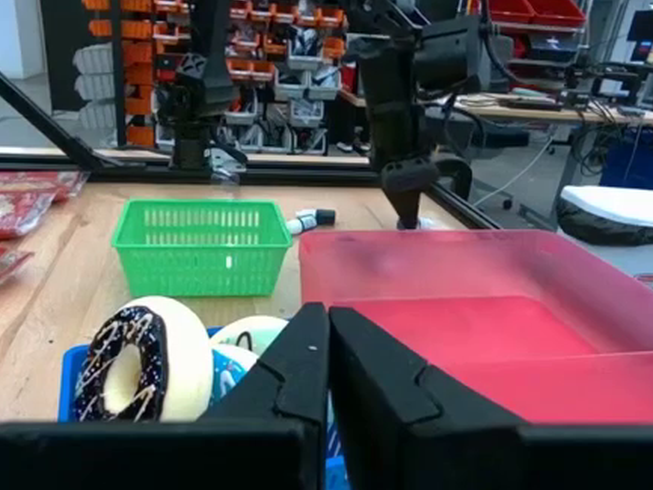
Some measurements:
**Question:** How far does pixel 617,204 lie from the point of view of this shot in m? A rough figure will do. Reply in plain English.
**Answer:** 1.8 metres, roughly.

**Question:** How far does pixel 564,231 lie from the point of view of this shot in m? A rough figure will do. Reply in plain English.
**Answer:** 1.8 metres, roughly.

**Question:** How far does pixel 242,17 lie from the point of view of this shot in m? A rough figure will do. Reply in plain English.
**Answer:** 2.6 metres, roughly.

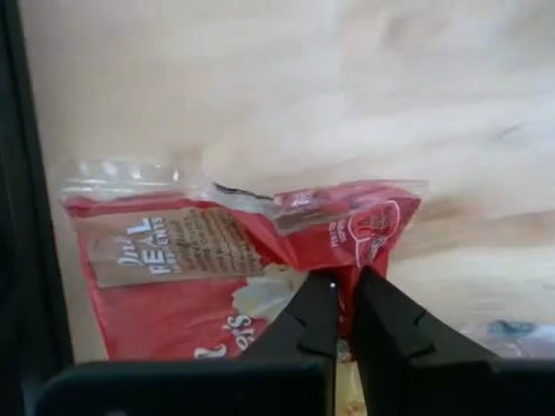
**Question:** How far does pixel 76,154 lie from the point of view of this shot in m? A rough figure will do. Reply in plain English.
**Answer:** 0.2 metres, roughly.

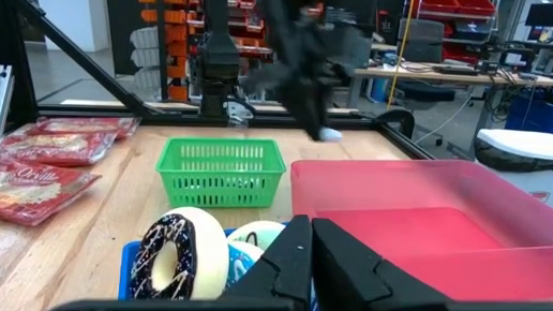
**Question:** How far does pixel 463,246 lie from the point of view of this shot in m? A rough figure will do. Reply in plain English.
**Answer:** 0.4 metres, roughly.

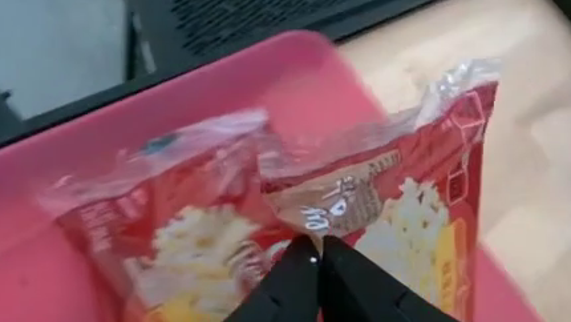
**Question:** How far does pixel 44,288 lie from the point of view of this shot in m? A rough figure will do. Reply in plain English.
**Answer:** 0.2 metres, roughly.

